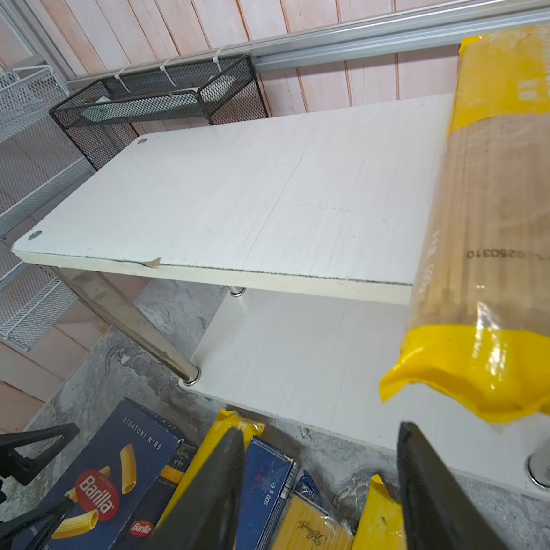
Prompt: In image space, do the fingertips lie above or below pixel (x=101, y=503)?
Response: above

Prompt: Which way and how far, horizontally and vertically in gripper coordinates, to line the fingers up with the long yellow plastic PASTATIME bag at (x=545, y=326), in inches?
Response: right by 2.7 in; up by 1.2 in

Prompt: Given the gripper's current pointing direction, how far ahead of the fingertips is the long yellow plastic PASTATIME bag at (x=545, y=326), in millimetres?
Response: 12 mm

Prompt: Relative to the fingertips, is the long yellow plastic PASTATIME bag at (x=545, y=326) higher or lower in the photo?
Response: higher

